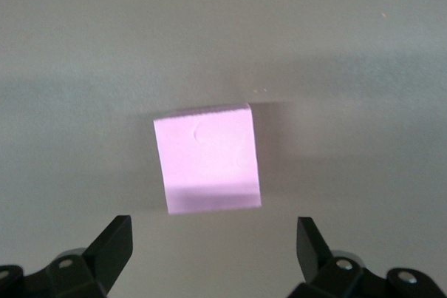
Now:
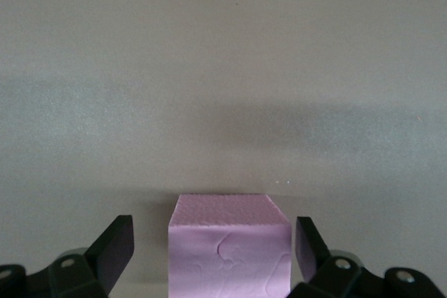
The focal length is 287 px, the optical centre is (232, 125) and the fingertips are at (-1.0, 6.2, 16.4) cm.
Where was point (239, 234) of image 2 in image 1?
[210, 122]
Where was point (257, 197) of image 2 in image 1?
[237, 105]
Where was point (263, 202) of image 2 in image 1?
[239, 105]
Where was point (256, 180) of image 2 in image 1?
[237, 91]
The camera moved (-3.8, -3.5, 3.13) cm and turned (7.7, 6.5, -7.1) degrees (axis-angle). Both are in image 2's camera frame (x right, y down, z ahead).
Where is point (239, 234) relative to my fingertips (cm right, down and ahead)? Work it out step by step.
Match in image 1: (210, 122)
Lens distortion: small
Corrected for the turn = (210, 122) rotated by (-7.7, -6.5, 7.1) degrees = (175, 156)
Parallax in y = 156 - 234 = -78 px
Pixels from centre = 156 - 125 = 31 px
Depth = (focal length * move down - pixels from centre * move ahead) / parallax = (287 * (-3.5) - 31 * 3.13) / (-78) = (-1004.5 - 97.03) / (-78) = -1101.53 / (-78) = 14.1 cm
Right of the camera = (x - centre x) * depth / focal length = (239 - 232) * 14.1 / 287 = 0.3 cm
Down from the camera = (y - centre y) * depth / focal length = (234 - 125) * 14.1 / 287 = 5.4 cm
From the fingertips = (right, down, depth) - fingertips = (0.3, 5.4, 14.1) - (-1.0, 6.2, 16.4) = (1.3, -0.8, -2.3) cm
Would the fingertips close on that exact spot? yes
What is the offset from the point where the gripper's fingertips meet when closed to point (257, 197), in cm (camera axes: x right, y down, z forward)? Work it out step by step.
Match in image 1: (237, 105)
Lens distortion: small
Corrected for the turn = (237, 105) rotated by (-7.7, -6.5, 7.1) degrees = (204, 142)
Parallax in y = 142 - 197 = -55 px
Pixels from centre = 142 - 125 = 17 px
Depth = (focal length * move down - pixels from centre * move ahead) / parallax = (287 * (-3.5) - 17 * 3.13) / (-55) = (-1004.5 - 53.21) / (-55) = -1057.71 / (-55) = 19.2 cm
Right of the camera = (x - centre x) * depth / focal length = (257 - 232) * 19.2 / 287 = 1.7 cm
Down from the camera = (y - centre y) * depth / focal length = (197 - 125) * 19.2 / 287 = 4.8 cm
From the fingertips = (right, down, depth) - fingertips = (1.7, 4.8, 19.2) - (-1.0, 6.2, 16.4) = (2.7, -1.4, 2.8) cm
Would the fingertips close on that exact spot? no
